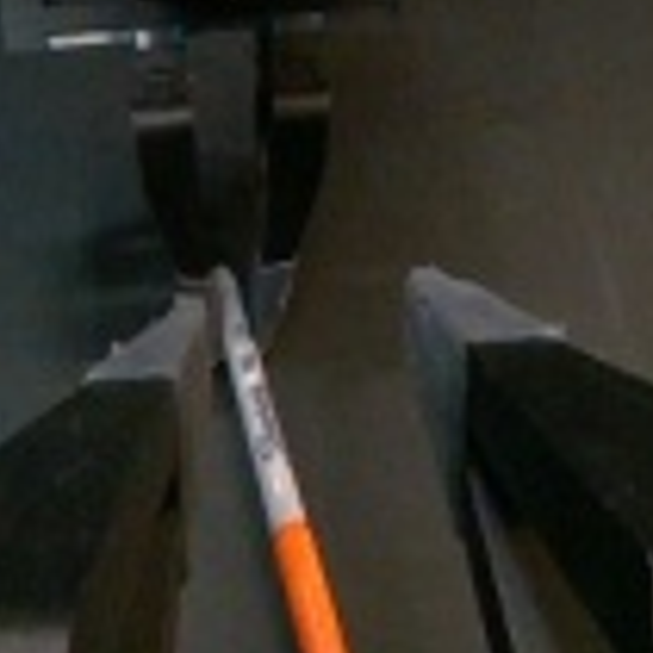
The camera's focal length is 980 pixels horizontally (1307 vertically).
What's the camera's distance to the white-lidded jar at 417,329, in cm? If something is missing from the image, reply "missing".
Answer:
missing
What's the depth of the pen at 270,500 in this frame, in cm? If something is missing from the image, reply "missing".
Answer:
34.3 cm
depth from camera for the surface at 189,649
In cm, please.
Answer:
33.1 cm
